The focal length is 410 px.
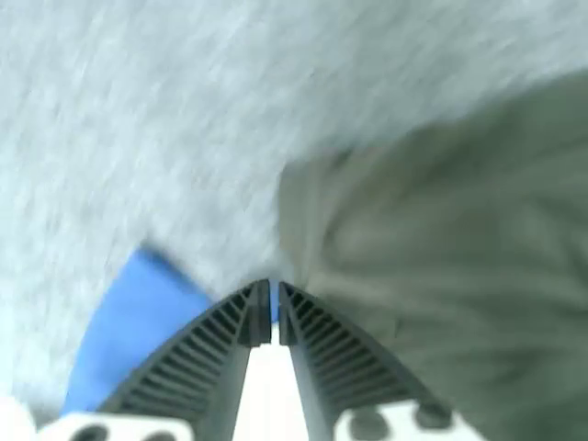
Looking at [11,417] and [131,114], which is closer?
[131,114]

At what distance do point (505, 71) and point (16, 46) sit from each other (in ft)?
0.906

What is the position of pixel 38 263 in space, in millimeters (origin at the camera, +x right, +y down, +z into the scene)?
(-155, 25, 253)

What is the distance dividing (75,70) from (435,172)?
0.212 m

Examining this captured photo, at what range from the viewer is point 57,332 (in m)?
0.255

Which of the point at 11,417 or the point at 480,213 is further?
the point at 11,417

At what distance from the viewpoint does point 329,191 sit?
22.6cm

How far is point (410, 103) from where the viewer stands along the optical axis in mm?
217

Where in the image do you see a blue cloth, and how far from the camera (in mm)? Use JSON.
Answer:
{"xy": [138, 321], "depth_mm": 234}

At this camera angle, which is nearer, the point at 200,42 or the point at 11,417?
the point at 200,42

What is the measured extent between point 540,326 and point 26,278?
0.296 m

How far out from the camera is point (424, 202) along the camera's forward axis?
0.220 meters

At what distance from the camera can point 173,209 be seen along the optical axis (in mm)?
239

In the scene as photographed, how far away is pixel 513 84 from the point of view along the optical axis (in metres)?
0.210

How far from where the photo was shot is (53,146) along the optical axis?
24.7 centimetres

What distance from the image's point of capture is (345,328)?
10.4 centimetres

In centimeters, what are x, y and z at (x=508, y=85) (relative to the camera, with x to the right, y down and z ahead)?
(10.9, -6.9, 21.0)

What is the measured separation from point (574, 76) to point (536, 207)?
6.7cm
